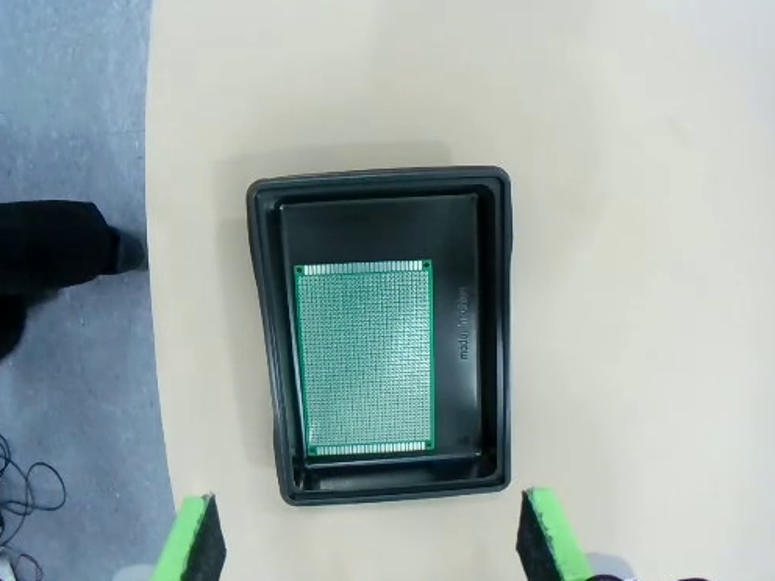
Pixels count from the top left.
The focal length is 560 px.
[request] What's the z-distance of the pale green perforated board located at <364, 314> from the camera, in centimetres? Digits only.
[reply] 32.5
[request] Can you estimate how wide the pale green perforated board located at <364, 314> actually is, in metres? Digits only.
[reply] 0.077
